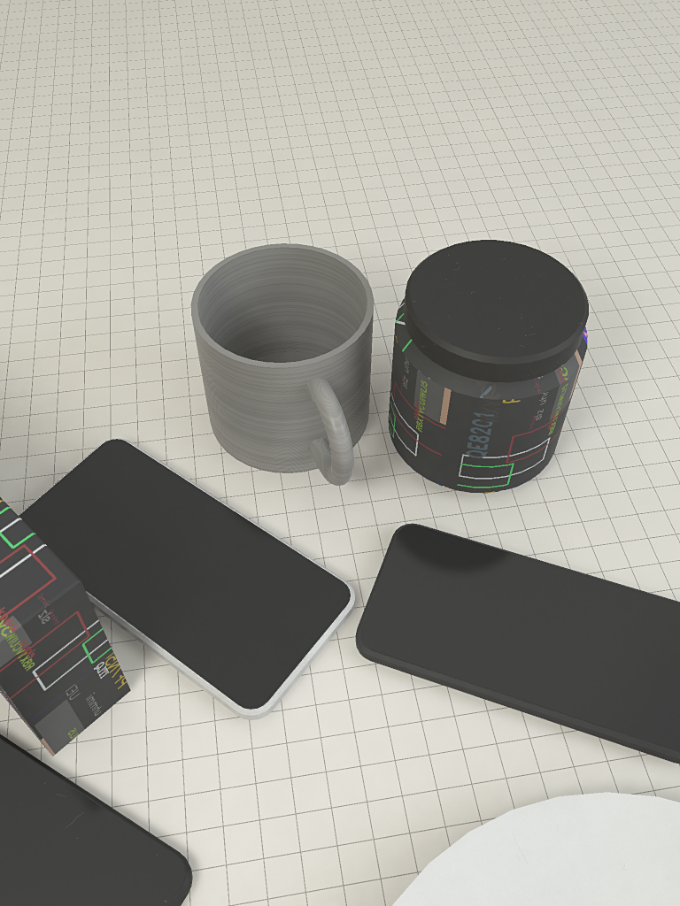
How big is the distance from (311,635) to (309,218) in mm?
300

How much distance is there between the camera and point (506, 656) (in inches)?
14.57

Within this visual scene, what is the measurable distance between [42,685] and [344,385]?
0.183 meters

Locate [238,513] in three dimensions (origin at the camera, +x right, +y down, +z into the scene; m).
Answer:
(-0.048, 0.029, 0.415)

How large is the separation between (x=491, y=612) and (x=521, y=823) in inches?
3.59

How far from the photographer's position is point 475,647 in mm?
373

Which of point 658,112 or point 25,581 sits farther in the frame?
point 658,112

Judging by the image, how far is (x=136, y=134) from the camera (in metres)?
0.627

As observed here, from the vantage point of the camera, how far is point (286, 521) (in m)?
0.422

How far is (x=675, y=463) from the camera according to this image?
0.445m

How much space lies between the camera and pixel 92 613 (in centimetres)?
31.3

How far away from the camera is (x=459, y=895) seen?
0.307 meters

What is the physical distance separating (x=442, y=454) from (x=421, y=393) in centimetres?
3.5

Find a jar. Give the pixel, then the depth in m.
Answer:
[485,364], 0.361 m

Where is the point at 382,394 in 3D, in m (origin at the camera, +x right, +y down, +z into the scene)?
(0.023, -0.032, 0.473)

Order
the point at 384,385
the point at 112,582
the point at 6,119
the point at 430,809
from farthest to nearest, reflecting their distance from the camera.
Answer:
1. the point at 6,119
2. the point at 384,385
3. the point at 112,582
4. the point at 430,809

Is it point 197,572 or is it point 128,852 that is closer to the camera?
point 128,852

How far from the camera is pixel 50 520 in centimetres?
41.2
